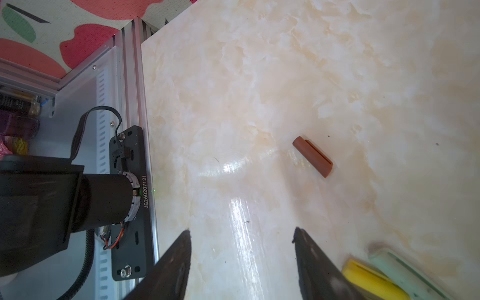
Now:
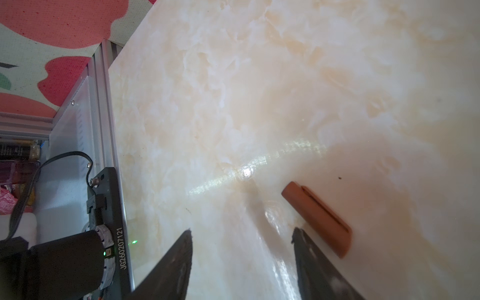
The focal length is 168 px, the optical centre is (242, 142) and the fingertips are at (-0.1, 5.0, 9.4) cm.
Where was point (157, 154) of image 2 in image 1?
[190, 117]
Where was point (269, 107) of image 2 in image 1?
[288, 91]
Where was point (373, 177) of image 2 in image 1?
[347, 135]
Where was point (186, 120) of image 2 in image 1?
[220, 94]
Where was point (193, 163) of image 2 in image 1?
[223, 125]
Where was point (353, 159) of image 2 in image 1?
[337, 125]
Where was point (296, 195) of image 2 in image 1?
[301, 145]
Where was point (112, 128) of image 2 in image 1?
[140, 94]
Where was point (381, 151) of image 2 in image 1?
[353, 121]
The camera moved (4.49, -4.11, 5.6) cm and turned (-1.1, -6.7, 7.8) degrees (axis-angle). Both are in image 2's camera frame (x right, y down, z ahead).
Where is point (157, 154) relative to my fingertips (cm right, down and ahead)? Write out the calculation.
Same point in image 1: (190, 117)
Lens distortion: small
Corrected for the turn = (190, 117) rotated by (1.1, 6.7, -7.8) degrees = (208, 120)
Shift in x = 208 − 157 = 51 px
Pixels from centre = 208 − 242 = -34 px
Depth = (focal length × move right − pixels from centre × move ahead) / shift = (168 × 4.49 − (-34) × 5.6) / 51 = (754.32 − (-190.4)) / 51 = 944.72 / 51 = 18.5 cm
Right of the camera = (x − centre x) × depth / focal length = (157 − 242) × 18.5 / 168 = -9.4 cm
Down from the camera = (y − centre y) × depth / focal length = (154 − 142) × 18.5 / 168 = 1.3 cm
Offset = (right, down, depth) − fingertips = (-9.4, 1.3, 18.5) − (-0.1, 5.0, 9.4) = (-9.3, -3.7, 9.1) cm
Between the fingers? no
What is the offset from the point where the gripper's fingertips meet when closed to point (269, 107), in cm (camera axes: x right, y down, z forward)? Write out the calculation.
Same point in image 1: (288, 91)
Lens distortion: small
Corrected for the turn = (288, 91) rotated by (1.1, 6.7, -7.8) degrees = (302, 78)
Shift in x = 302 − 269 = 33 px
Pixels from centre = 302 − 242 = 60 px
Depth = (focal length × move right − pixels from centre × move ahead) / shift = (168 × 4.49 − 60 × 5.6) / 33 = (754.32 − 336) / 33 = 418.32 / 33 = 12.7 cm
Right of the camera ≈ 2.0 cm
Down from the camera ≈ -2.5 cm
Offset = (right, down, depth) − fingertips = (2.0, -2.5, 12.7) − (-0.1, 5.0, 9.4) = (2.1, -7.5, 3.3) cm
Between the fingers? no
